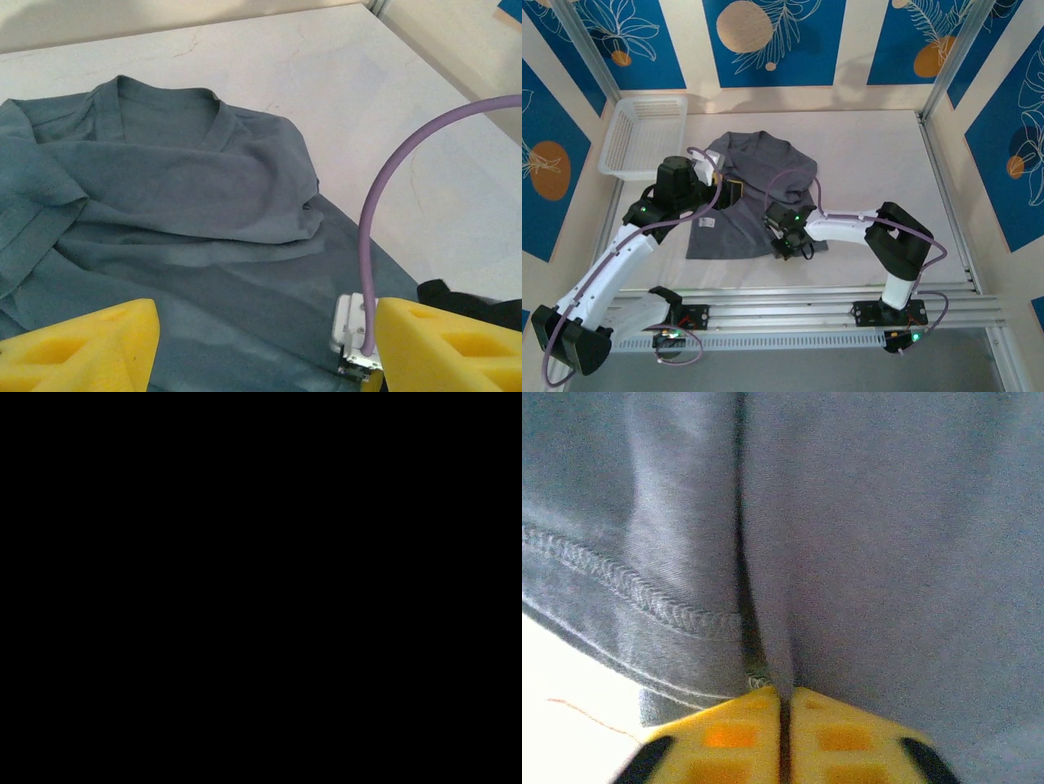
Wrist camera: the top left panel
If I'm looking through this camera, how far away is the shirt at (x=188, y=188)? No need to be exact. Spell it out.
three hundred ninety-three millimetres
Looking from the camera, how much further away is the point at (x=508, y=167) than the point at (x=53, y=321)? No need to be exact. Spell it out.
two hundred sixty-eight millimetres
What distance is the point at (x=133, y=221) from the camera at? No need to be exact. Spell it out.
three hundred thirty-four millimetres
